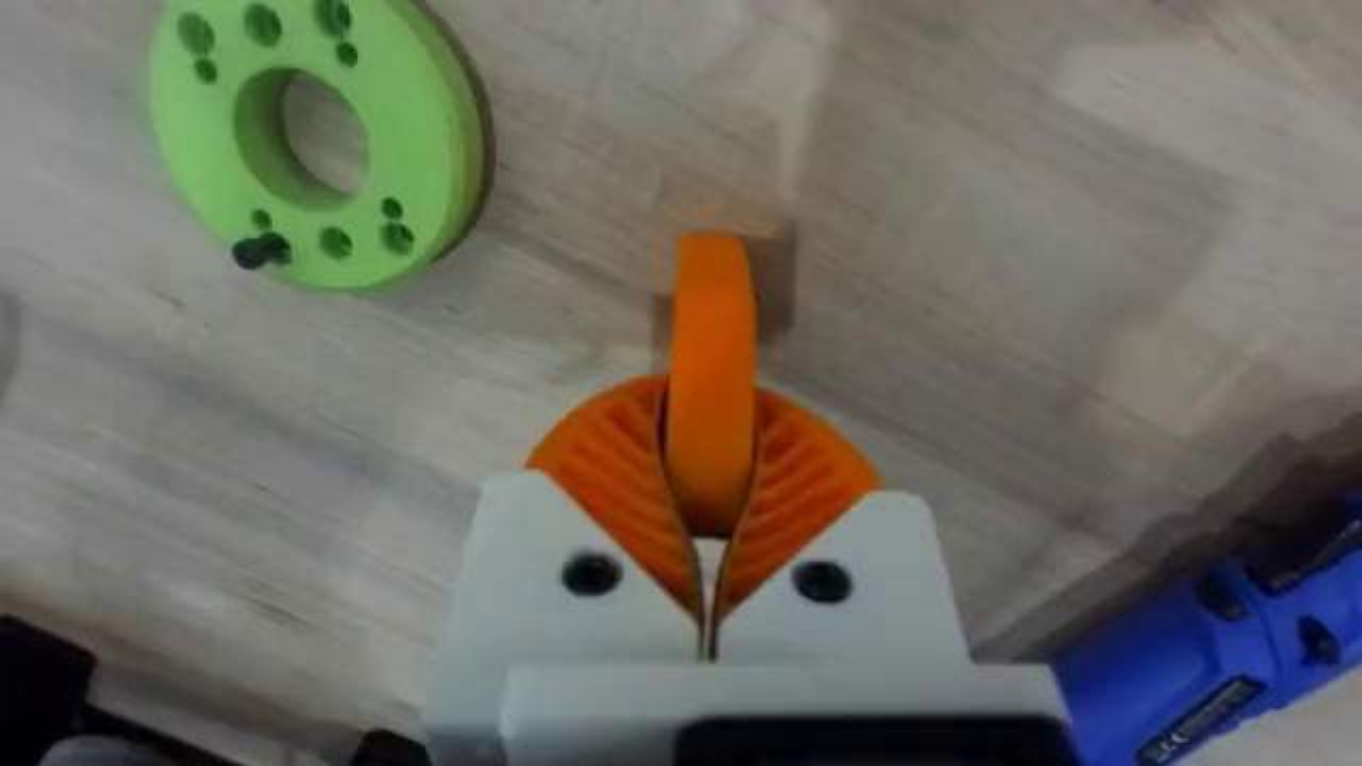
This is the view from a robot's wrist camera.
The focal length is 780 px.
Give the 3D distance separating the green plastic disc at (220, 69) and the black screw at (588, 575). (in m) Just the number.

0.181

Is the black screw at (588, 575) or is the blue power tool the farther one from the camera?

blue power tool

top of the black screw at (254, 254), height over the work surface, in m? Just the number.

0.035

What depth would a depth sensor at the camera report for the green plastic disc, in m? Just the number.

0.202

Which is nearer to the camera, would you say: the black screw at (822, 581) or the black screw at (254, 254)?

black screw at (822, 581)

